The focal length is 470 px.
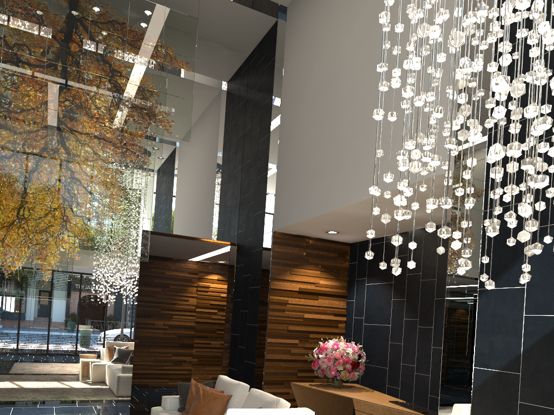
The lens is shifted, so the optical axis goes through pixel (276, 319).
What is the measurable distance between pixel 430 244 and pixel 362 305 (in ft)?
4.78

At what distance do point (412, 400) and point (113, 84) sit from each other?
215 inches

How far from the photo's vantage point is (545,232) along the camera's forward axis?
2.90 metres

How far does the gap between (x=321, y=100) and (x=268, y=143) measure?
1.46 meters

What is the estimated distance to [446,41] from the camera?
12.3ft

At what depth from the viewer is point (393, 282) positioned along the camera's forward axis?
609 centimetres

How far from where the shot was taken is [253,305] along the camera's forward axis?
6.92 meters

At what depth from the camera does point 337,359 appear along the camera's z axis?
5937mm

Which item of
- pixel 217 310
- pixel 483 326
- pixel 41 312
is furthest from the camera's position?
pixel 217 310

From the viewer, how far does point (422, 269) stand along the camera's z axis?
563 centimetres

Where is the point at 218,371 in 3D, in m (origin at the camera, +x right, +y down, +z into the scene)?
(-1.34, 1.19, 10.69)

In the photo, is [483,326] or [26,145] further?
[26,145]

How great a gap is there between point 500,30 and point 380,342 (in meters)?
4.34

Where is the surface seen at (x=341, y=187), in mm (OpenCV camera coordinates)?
(687, -1417, 4996)

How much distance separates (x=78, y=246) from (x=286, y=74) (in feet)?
11.9

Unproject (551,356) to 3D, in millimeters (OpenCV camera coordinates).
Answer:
(1655, 226, 2812)

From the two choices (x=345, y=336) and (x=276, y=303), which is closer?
(x=276, y=303)

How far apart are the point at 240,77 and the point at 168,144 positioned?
175 cm

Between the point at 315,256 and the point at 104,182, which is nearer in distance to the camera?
the point at 104,182

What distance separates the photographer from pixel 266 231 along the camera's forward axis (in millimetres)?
6650

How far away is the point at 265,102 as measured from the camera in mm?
6995

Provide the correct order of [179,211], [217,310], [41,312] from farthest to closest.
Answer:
[217,310], [179,211], [41,312]

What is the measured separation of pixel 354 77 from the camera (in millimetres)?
4905
